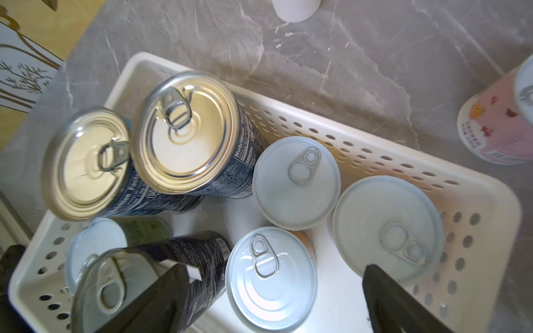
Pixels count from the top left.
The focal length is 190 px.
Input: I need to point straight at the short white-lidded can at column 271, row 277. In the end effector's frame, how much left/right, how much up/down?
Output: Left 0.1 inches, then down 2.1 inches
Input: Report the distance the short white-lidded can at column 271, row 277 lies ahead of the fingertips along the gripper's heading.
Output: 1.4 inches
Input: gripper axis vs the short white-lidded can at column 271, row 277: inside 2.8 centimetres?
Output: No
